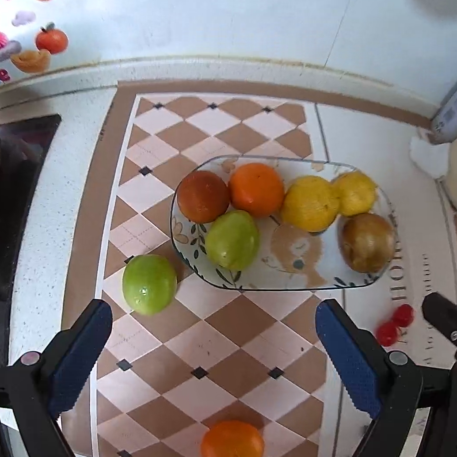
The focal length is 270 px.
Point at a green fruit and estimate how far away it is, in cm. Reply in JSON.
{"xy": [232, 238], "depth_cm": 25.4}
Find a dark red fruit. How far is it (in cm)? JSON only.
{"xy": [202, 196], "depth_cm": 26.3}
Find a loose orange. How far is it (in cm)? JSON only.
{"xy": [232, 446], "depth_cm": 19.3}
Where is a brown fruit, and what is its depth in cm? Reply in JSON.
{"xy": [367, 241], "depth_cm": 24.8}
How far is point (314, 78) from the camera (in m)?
0.377
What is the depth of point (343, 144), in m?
0.364
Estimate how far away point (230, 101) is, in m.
0.387
